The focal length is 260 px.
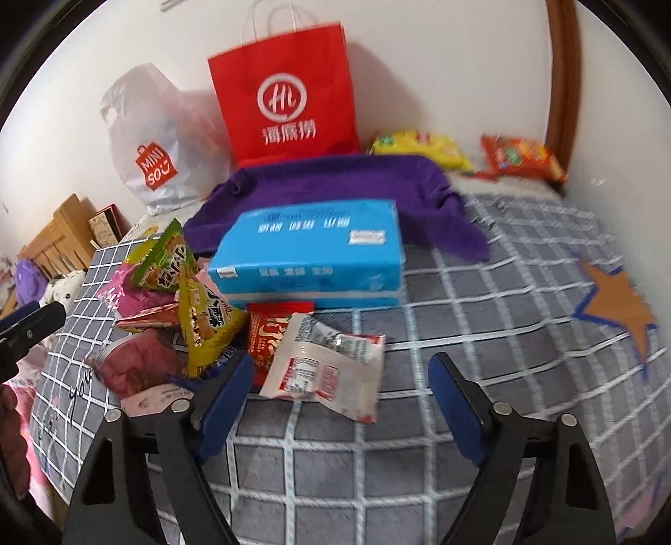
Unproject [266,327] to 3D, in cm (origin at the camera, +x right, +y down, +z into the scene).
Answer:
(-5.5, 3.1, 18.4)

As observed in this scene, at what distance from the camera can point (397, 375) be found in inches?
6.66

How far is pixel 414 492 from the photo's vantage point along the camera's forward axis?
0.364 feet

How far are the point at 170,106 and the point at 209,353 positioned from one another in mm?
443

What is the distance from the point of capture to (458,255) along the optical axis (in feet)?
0.799

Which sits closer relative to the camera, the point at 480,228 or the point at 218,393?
the point at 218,393

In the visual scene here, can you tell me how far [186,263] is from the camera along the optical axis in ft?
0.720

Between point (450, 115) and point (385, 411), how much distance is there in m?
0.540

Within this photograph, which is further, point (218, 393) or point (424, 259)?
point (424, 259)

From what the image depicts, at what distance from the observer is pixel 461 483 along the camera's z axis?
0.108m

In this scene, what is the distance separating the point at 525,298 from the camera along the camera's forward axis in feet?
0.632

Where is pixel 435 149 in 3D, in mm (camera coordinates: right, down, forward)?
(168, -240, 391)

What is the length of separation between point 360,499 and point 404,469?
32 millimetres

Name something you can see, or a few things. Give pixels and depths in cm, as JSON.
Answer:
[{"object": "blue box", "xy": [310, 252], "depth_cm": 18.5}, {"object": "yellow pack", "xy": [420, 147], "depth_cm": 39.3}, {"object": "orange pack", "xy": [520, 159], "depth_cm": 36.8}, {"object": "purple cloth", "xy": [336, 185], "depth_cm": 37.9}, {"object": "red paper bag", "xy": [285, 105], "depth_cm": 33.8}, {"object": "white pack", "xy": [327, 369], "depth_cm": 15.5}]

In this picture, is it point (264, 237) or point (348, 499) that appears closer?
point (348, 499)

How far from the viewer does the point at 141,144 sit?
317 mm

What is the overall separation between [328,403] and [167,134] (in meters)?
0.479

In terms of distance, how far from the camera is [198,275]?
0.704ft
